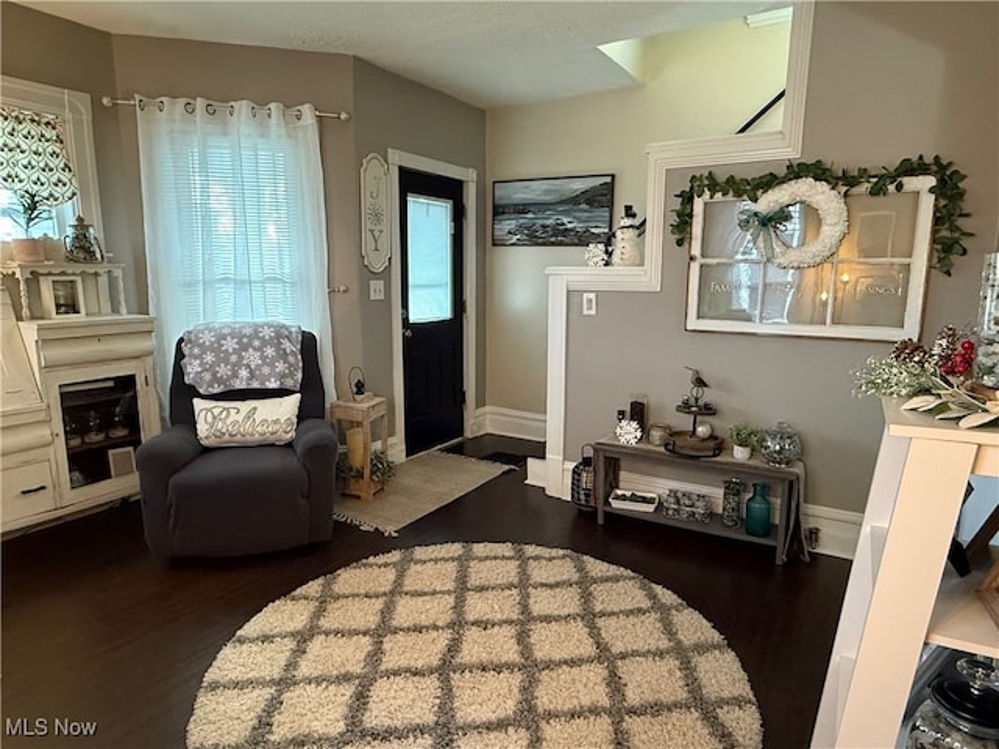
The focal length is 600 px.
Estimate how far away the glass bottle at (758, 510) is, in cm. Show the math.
Endpoints: (758, 483), (758, 537)
True size ≈ 26.8 cm
Apparent size = 537 - 483 = 54 px
Distance from the camera = focal length × true size / apparent size = 600 × 26.8 / 54 = 297.8 cm
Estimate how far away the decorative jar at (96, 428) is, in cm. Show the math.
Endpoints: (95, 410), (95, 443)
True size ≈ 17.5 cm
Apparent size = 443 - 410 = 33 px
Distance from the camera = focal length × true size / apparent size = 600 × 17.5 / 33 = 318.2 cm
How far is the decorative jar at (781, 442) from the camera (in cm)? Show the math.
Endpoints: (781, 422), (781, 466)
True size ≈ 21.5 cm
Apparent size = 466 - 422 = 44 px
Distance from the camera = focal length × true size / apparent size = 600 × 21.5 / 44 = 293.2 cm
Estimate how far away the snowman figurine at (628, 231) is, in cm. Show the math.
Endpoints: (630, 204), (625, 266)
True size ≈ 35.7 cm
Apparent size = √((630 - 625)² + (266 - 204)²) = 62 px
Distance from the camera = focal length × true size / apparent size = 600 × 35.7 / 62 = 345.5 cm
